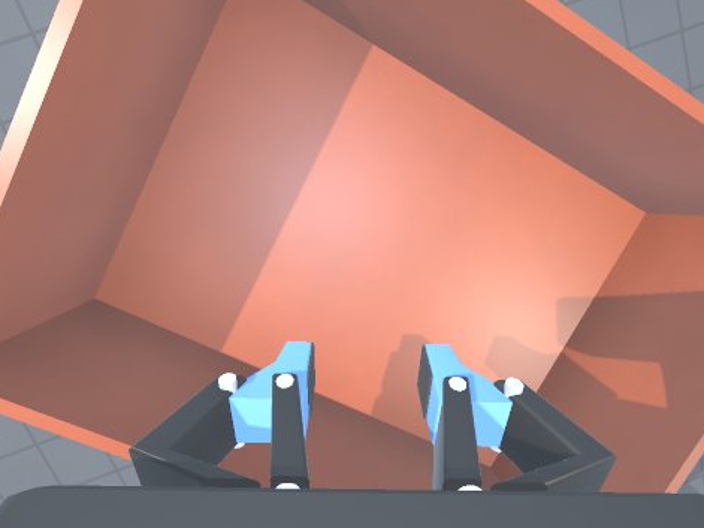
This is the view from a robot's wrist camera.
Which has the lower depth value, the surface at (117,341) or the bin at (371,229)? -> The surface at (117,341)
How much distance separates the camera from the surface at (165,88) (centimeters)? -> Approx. 14.5 cm
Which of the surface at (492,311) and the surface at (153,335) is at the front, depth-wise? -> The surface at (153,335)
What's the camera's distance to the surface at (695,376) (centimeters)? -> Approx. 13.9 cm
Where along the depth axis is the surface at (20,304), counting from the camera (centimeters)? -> Approx. 12.3 cm
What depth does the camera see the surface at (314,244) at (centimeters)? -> Approx. 18.0 cm
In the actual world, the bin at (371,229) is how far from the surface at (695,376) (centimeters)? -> Approx. 13.7 cm
